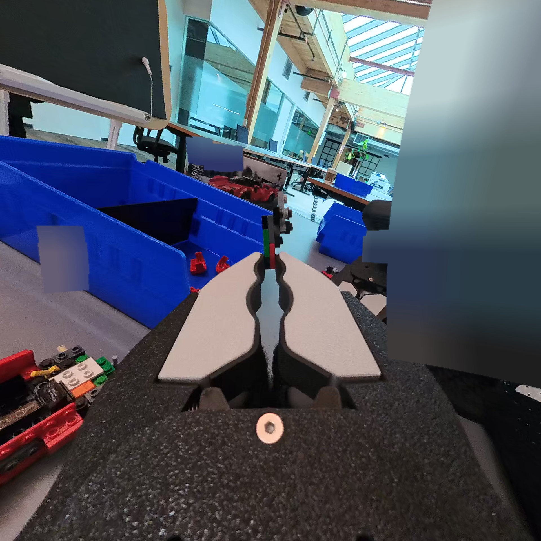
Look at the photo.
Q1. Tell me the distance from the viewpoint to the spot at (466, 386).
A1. approximately 27.1 cm

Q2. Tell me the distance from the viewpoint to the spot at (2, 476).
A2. approximately 10.8 cm

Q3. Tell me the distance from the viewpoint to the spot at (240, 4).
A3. approximately 434.5 cm

